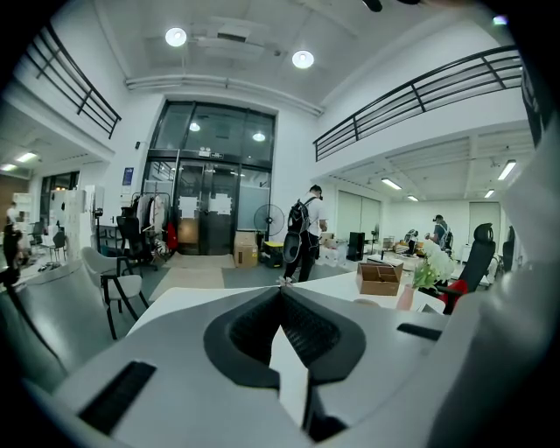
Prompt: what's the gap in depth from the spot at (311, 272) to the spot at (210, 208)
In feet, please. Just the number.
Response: 1.4

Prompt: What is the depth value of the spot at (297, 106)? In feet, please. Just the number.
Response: 12.1

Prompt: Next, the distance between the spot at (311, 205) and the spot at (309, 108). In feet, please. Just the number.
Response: 13.8

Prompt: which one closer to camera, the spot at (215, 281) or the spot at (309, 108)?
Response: spot at (215, 281)

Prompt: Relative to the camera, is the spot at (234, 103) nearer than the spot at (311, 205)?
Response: no

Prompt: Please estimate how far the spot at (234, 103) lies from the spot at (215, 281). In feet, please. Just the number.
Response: 16.3

